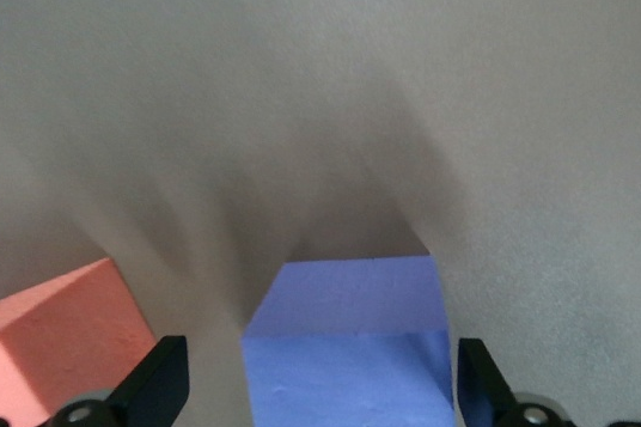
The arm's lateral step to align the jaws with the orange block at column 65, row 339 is 0.089 m to the left.
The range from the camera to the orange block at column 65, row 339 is 0.159 m.
